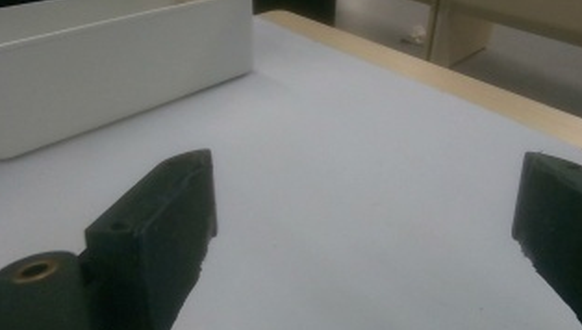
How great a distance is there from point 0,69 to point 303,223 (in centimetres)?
24.8

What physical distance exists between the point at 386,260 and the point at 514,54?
226.7 centimetres

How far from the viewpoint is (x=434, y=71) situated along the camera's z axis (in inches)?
19.94

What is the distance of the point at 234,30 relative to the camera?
0.416m

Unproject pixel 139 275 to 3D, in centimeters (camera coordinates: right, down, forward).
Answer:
(-2.4, 1.8, 6.8)

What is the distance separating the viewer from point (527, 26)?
1472 millimetres

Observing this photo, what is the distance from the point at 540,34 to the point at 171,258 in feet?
5.800

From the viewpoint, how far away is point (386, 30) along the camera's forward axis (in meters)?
2.322

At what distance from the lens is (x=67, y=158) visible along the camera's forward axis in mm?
350

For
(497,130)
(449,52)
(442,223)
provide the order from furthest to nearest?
(449,52) → (497,130) → (442,223)

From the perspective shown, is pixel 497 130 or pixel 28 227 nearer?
pixel 28 227

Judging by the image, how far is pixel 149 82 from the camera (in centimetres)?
38.7

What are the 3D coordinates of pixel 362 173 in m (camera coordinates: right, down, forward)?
(0.058, 0.007, 0.322)

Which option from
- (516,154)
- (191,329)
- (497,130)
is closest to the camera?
(191,329)

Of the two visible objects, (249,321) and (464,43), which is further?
(464,43)

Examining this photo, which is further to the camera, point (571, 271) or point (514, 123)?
point (514, 123)

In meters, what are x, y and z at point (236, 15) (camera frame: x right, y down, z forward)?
(-0.055, -0.152, 0.408)

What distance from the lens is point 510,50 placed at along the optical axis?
212.5 centimetres

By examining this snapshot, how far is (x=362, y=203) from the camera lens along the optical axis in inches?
11.64

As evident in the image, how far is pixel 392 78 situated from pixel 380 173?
170 millimetres

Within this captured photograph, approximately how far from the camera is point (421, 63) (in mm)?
525

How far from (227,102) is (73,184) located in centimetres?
15.6

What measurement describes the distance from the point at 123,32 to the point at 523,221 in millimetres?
348
